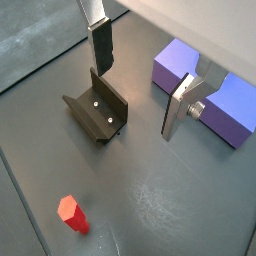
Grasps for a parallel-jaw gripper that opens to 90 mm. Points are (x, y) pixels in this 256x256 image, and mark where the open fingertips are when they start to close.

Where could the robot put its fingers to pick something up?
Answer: [[62, 235], [85, 197]]

